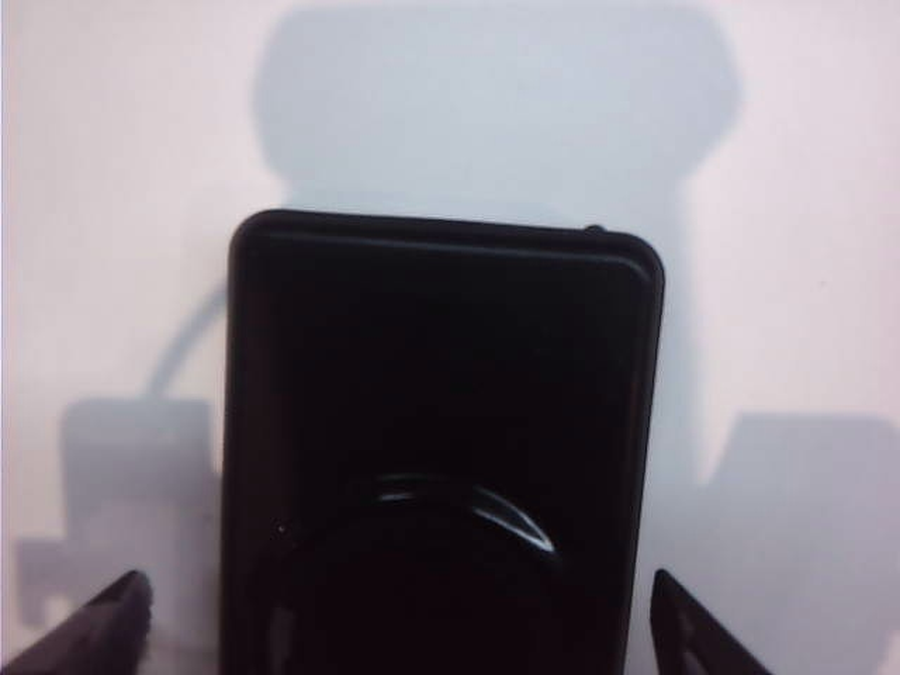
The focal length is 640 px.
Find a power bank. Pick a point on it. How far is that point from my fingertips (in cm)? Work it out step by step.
Where the fingertips would meet: at (398, 584), depth ≈ 9.6 cm
Power bank: at (443, 450), depth ≈ 10.0 cm
Forward = object depth - fingertip depth = 10.0 - 9.6 = 0.4 cm
Right of the fingertips ≈ 0.7 cm
Down from the fingertips ≈ -1.9 cm
Total distance = sqrt(forward^2 + right^2 + down^2) = sqrt(0.4^2 + 0.7^2 + (-1.9)^2) = 2.1 cm
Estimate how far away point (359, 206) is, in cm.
11.6
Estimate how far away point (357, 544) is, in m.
0.095
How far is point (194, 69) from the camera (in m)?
0.114
